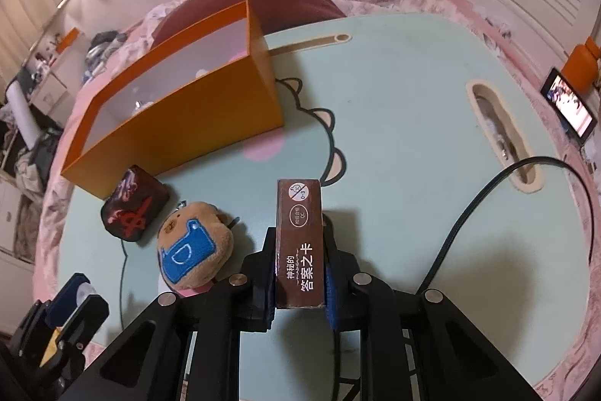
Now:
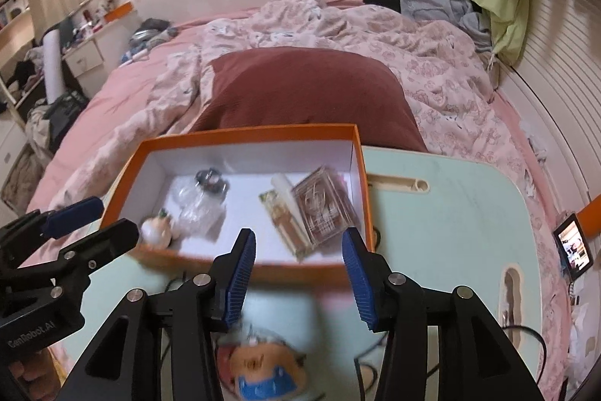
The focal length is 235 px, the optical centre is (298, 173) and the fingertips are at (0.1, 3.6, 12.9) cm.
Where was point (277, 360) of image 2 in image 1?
[191, 214]
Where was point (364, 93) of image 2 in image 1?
out of view
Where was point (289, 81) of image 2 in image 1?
[203, 7]
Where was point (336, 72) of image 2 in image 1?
out of view
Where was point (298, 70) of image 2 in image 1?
out of view
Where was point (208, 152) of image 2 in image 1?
[141, 81]
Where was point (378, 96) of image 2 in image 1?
out of view
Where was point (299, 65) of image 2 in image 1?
out of view
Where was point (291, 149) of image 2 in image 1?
[201, 46]
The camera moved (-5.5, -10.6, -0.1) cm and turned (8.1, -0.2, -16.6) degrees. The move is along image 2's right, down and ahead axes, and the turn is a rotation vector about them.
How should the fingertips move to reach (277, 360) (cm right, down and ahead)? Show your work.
In image 1: (191, 214)
Lens distortion: too large to triangulate
Depth ≈ 12.4 cm
Right of the camera ≈ -1.5 cm
Down from the camera ≈ 13.0 cm
From the fingertips = (right, down, depth) - fingertips = (-1.5, 13.0, 12.4) - (0.1, 3.6, 12.9) = (-1.6, 9.4, -0.5) cm
Between the fingers? no
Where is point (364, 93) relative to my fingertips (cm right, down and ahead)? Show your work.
In image 1: out of view, so can't triangulate
Depth ≈ 26.7 cm
Right of the camera ≈ 8.0 cm
Down from the camera ≈ -9.7 cm
From the fingertips = (right, down, depth) - fingertips = (8.0, -9.7, 26.7) - (0.1, 3.6, 12.9) = (7.9, -13.3, 13.8) cm
Between the fingers? no
